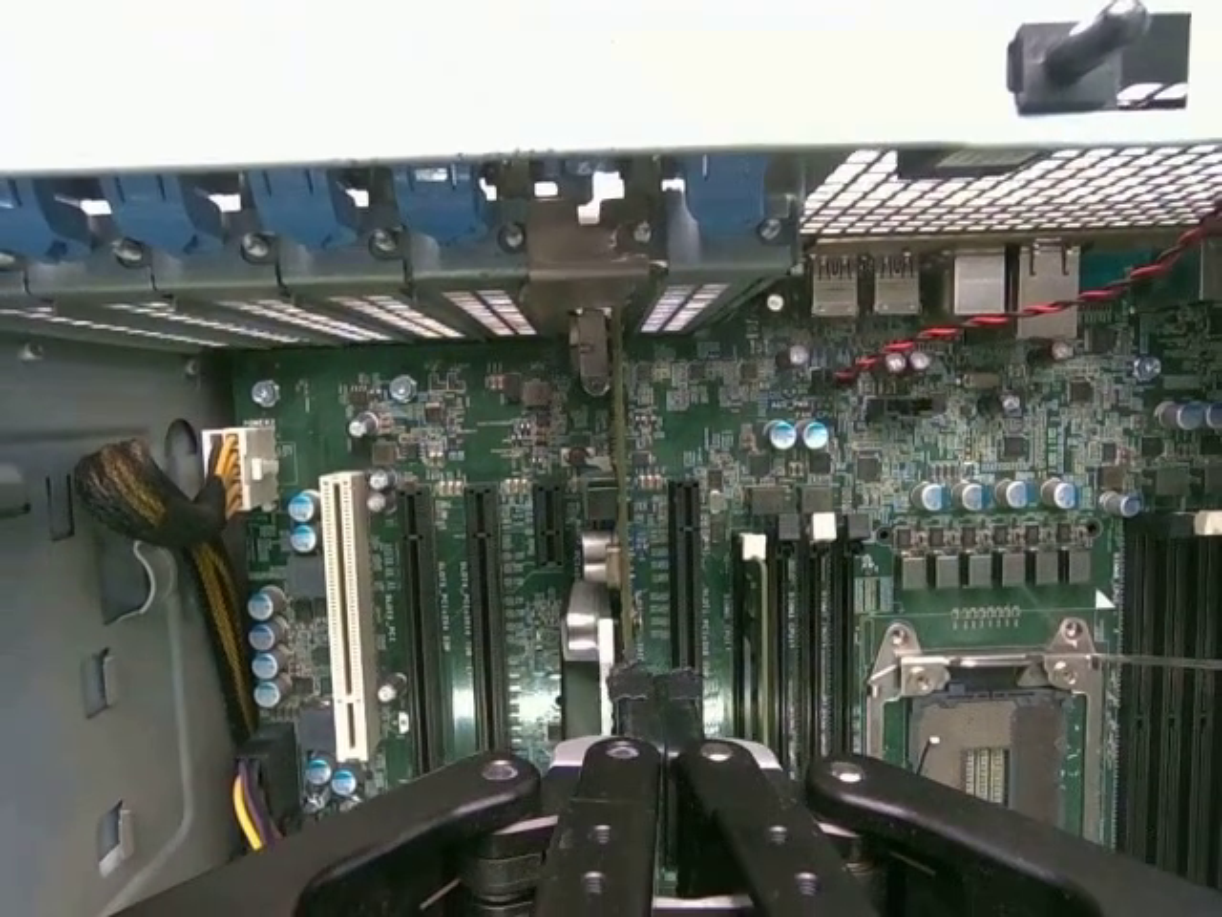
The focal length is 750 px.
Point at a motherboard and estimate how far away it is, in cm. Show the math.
Position in the image: (875, 553)
Opposite edges: (251, 604), (1124, 553)
Apparent size = sqrt((1124 - 251)^2 + (604 - 553)^2) = 874 px
True size ≈ 27.1 cm
Depth = focal length * true size / apparent size = 750 * 27.1 / 874 = 23.3 cm
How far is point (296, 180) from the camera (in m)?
0.103
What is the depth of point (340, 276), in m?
0.119
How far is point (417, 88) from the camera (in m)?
0.077
